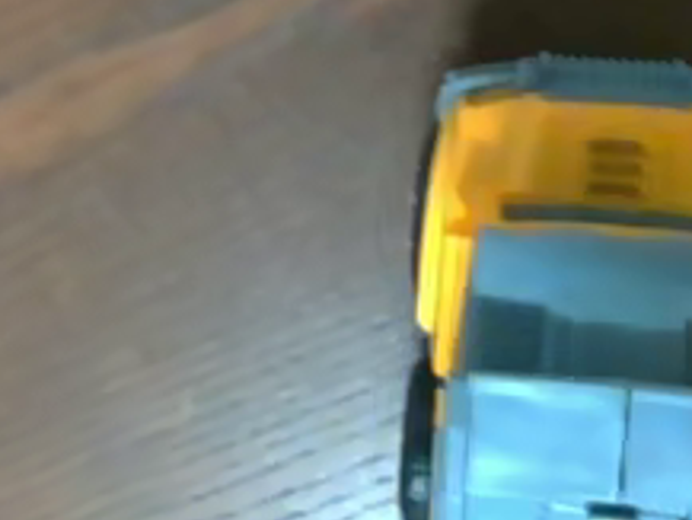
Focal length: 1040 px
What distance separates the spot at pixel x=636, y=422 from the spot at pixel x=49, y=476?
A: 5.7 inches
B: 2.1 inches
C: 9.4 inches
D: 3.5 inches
A
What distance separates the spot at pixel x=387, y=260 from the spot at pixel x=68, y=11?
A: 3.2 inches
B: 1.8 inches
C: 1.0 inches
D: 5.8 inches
A
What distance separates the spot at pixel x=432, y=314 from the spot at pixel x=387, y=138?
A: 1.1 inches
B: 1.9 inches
B
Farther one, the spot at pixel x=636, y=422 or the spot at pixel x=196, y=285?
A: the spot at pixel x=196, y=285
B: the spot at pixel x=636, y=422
A
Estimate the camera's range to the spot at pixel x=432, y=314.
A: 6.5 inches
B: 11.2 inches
A
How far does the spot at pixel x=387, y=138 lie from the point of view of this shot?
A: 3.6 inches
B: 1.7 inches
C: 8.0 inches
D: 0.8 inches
C
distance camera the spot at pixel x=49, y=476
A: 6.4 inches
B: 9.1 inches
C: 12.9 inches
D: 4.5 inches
B
